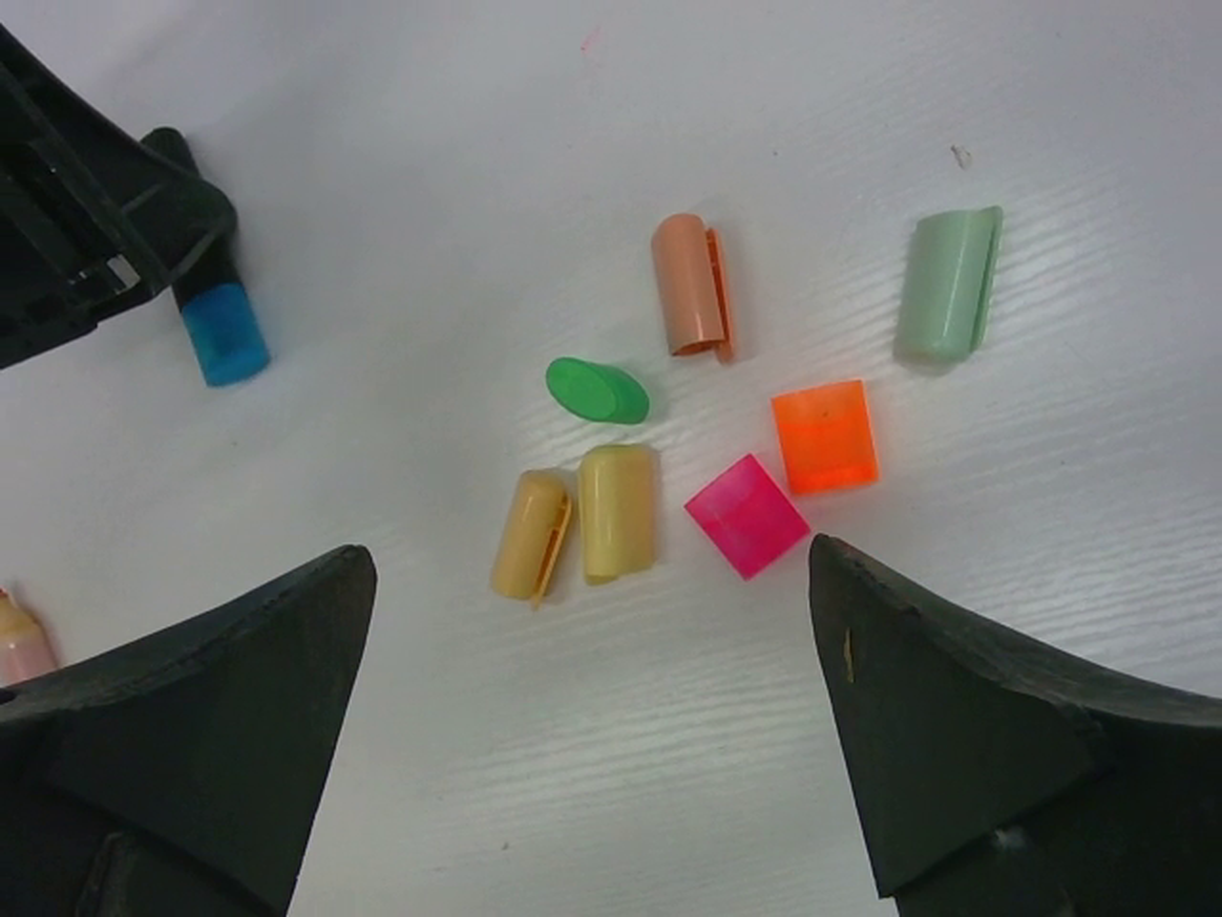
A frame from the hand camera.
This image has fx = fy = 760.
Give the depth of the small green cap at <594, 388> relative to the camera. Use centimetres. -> ~22.2 cm.
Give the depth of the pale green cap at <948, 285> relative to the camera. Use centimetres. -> ~20.2 cm.
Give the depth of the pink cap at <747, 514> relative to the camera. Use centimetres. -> ~22.7 cm.
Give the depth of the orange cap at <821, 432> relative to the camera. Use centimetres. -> ~22.0 cm.
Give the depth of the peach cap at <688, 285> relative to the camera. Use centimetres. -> ~22.3 cm.
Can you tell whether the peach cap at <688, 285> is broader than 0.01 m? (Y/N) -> Y.
